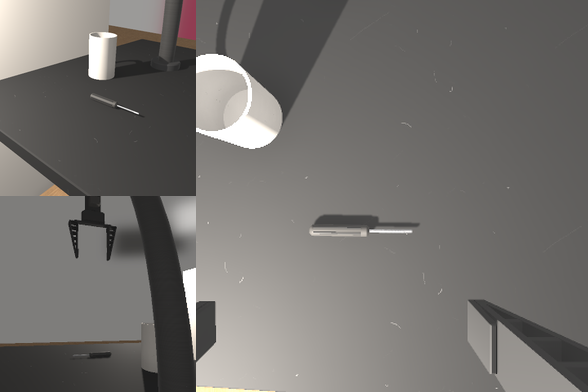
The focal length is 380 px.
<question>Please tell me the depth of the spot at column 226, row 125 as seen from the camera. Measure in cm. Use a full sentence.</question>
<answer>The spot at column 226, row 125 is at a depth of 44.1cm.</answer>
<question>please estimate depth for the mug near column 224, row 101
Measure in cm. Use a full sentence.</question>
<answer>The range from the camera to the mug near column 224, row 101 is 43.2cm.</answer>
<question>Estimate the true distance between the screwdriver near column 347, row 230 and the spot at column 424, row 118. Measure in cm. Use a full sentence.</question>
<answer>From the screwdriver near column 347, row 230 to the spot at column 424, row 118 it is 16.1cm.</answer>
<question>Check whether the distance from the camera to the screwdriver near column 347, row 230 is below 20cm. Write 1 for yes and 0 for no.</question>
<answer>0</answer>
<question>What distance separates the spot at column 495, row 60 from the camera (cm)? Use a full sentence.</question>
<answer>Along the camera's viewing axis, the spot at column 495, row 60 is 45.7cm out.</answer>
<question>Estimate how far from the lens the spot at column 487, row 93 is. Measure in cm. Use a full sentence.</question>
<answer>Relative to the camera, the spot at column 487, row 93 sits at a depth of 45.7cm.</answer>
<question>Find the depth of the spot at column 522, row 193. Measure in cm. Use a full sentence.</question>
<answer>The z-distance from the camera to the spot at column 522, row 193 is 46.1cm.</answer>
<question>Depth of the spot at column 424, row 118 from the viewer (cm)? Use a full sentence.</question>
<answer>The distance between the lens and the spot at column 424, row 118 is 45.5cm.</answer>
